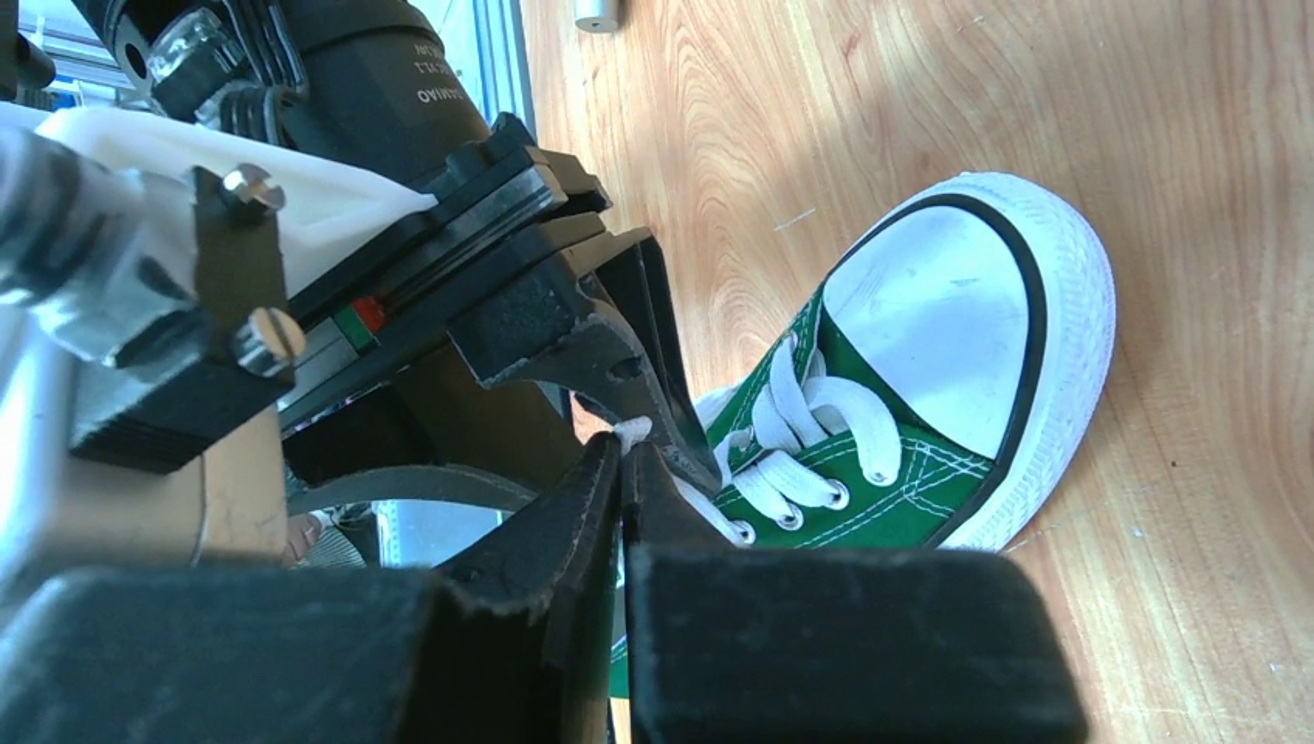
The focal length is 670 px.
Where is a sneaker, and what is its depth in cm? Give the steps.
Position in the image: (896, 433)
Edges: (816, 291), (1038, 508)
Span in the image = sqrt((1038 - 816)**2 + (508 - 291)**2) = 310 px
Real span ~ 8.4 cm
Depth = focal length * real span / span in the image = 670 * 8.4 / 310 = 18.2 cm
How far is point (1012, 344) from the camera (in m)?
0.158
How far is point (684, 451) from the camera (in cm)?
18.1
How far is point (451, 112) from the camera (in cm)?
13.7
